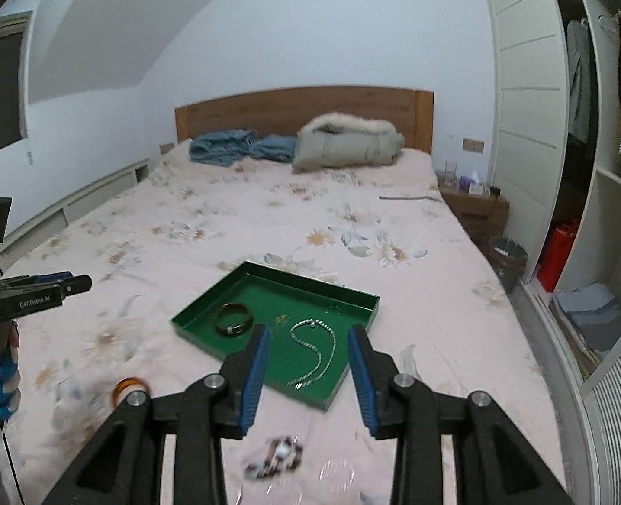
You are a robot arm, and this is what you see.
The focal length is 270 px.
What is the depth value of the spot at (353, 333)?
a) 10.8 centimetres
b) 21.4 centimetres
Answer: a)
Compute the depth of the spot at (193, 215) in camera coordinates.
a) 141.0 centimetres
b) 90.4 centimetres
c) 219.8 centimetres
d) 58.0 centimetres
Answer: b)
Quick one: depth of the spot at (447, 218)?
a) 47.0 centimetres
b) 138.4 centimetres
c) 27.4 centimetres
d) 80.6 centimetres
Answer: d)
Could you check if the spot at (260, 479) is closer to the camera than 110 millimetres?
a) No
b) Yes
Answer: a)
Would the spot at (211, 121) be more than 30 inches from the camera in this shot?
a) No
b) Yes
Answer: b)
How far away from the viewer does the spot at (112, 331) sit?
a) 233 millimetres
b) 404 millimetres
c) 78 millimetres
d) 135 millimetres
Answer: b)
